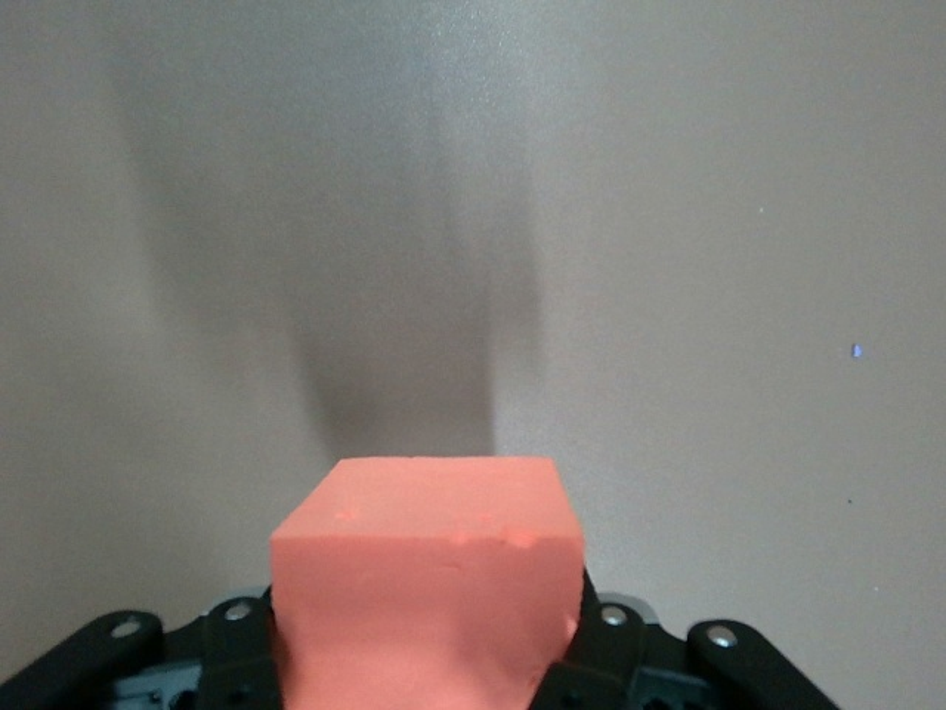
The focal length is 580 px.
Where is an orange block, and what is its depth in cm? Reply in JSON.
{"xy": [429, 573], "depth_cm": 11.0}
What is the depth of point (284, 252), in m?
0.221
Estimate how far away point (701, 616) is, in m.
0.250
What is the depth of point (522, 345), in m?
0.231
